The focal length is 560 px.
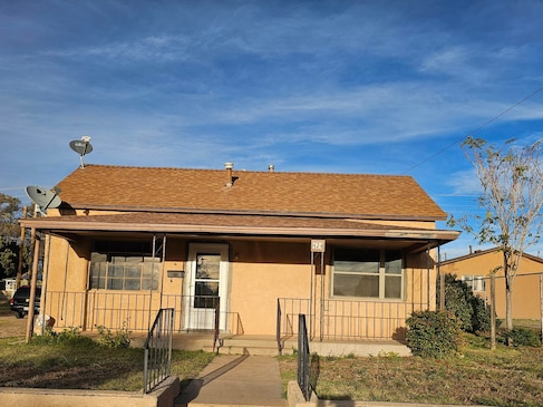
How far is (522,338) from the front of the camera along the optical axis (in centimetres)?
1344

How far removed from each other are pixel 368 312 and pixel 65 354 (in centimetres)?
643

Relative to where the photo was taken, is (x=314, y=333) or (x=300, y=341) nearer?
(x=300, y=341)

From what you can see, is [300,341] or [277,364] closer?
[300,341]

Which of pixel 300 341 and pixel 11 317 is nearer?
pixel 300 341

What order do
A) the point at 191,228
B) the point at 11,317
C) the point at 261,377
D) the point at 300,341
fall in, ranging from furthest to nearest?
the point at 11,317, the point at 191,228, the point at 261,377, the point at 300,341

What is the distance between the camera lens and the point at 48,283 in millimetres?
12519

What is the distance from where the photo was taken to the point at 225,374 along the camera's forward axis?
8.93 metres

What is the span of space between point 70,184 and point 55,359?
5.53 meters

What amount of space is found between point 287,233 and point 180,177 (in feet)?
16.8

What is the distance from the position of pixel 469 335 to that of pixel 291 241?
7124 millimetres

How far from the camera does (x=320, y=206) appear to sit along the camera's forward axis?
13.7 metres

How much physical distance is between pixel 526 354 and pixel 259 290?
230 inches

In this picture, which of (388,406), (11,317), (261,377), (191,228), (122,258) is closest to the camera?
(388,406)

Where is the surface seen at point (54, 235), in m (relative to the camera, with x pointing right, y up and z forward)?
(-4.78, -0.71, 12.29)

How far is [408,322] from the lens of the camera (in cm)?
1119

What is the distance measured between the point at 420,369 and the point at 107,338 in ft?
19.5

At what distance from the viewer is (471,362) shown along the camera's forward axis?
10.5m

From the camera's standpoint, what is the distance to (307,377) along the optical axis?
20.8 feet

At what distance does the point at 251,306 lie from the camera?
1273cm

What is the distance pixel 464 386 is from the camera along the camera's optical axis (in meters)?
8.27

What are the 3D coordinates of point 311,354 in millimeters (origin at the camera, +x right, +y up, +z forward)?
(773, -2906, 10923)

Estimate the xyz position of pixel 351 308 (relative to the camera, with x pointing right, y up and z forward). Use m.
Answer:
(1.79, -2.34, 12.67)
